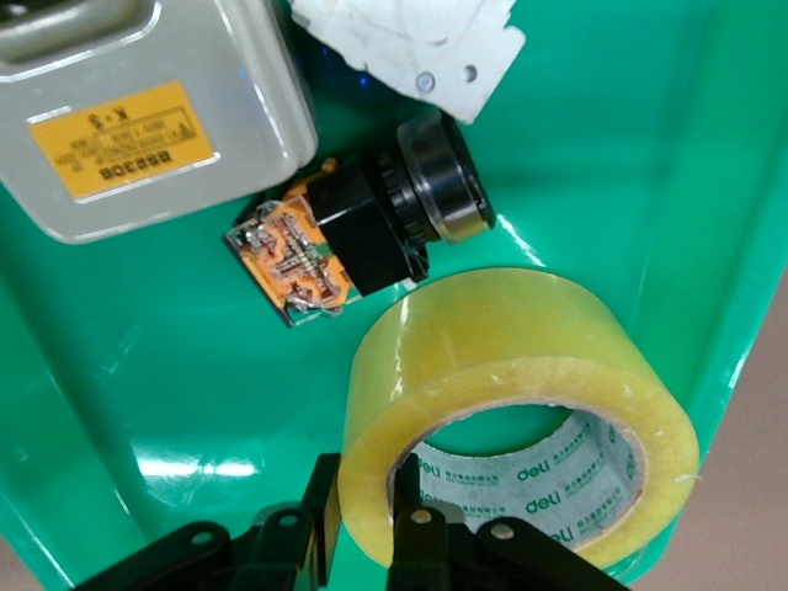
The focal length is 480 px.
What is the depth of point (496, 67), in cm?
9.7
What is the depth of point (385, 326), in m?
0.157
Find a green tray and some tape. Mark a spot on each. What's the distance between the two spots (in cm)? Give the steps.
Green tray: pixel (163, 403), depth: about 18.3 cm
Tape: pixel (485, 339), depth: about 12.8 cm
Gap across the image: about 11.8 cm
Depth gap = 18.3 - 12.8 = 5.5 cm
Distance = sqrt(gap across the image^2 + depth gap^2) = sqrt(11.8^2 + 5.5^2) = 13.0 cm
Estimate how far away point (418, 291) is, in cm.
15.9
